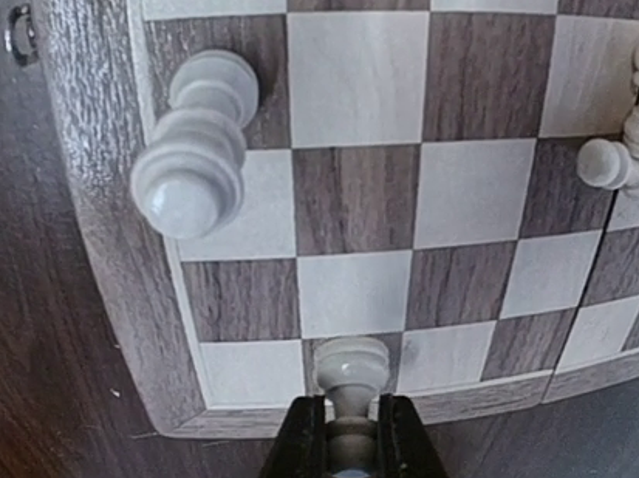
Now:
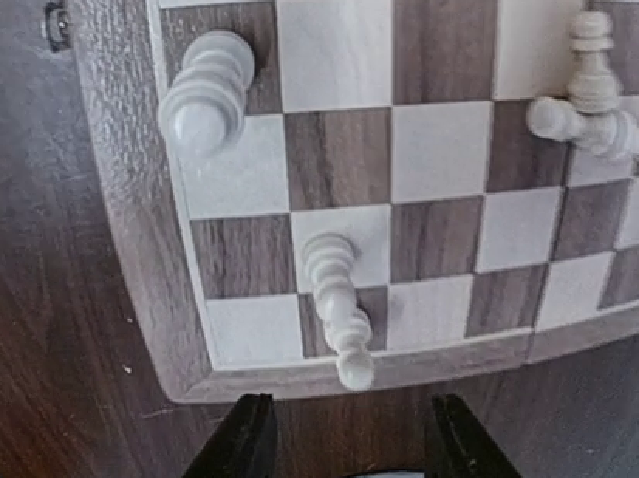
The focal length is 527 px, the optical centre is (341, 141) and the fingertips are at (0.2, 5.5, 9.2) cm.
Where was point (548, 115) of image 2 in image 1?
[602, 161]
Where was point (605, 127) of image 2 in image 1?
out of view
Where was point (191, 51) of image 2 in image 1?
[180, 78]
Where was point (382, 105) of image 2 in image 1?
[410, 142]
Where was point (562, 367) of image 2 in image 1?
[577, 403]
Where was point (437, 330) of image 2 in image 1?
[452, 374]
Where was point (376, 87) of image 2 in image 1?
[404, 120]
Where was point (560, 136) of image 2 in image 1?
[613, 185]
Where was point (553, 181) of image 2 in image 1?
[593, 225]
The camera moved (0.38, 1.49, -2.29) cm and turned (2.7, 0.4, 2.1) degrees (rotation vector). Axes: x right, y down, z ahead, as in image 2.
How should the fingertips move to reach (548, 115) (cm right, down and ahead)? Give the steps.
In image 1: (602, 161)
Lens distortion: large, but it mostly cancels out here
Corrected for the turn = (602, 161) rotated by (-2.7, -0.4, -2.1) degrees = (599, 176)
Shift in y = 176 - 115 = 61 px
Pixels from centre = 176 - 141 = 35 px
Depth = (focal length * move down - pixels from centre * move ahead) / shift = (527 * 1.49 - 35 * (-2.29)) / 61 = (785.23 - (-80.15)) / 61 = 865.38 / 61 = 14.2 cm
Right of the camera ≈ 5.9 cm
Down from the camera ≈ -0.7 cm
From the fingertips = (right, down, depth) - fingertips = (5.9, -0.7, 14.2) - (0.2, 5.5, 9.2) = (5.7, -6.2, 5.0) cm
Between the fingers? no
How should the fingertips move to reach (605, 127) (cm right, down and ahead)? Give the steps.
In image 1: out of view, so can't triangulate
Depth ≈ 13.7 cm
Right of the camera ≈ 7.5 cm
Down from the camera ≈ -0.4 cm
From the fingertips = (right, down, depth) - fingertips = (7.5, -0.4, 13.7) - (0.2, 5.5, 9.2) = (7.3, -5.9, 4.5) cm
Between the fingers? no
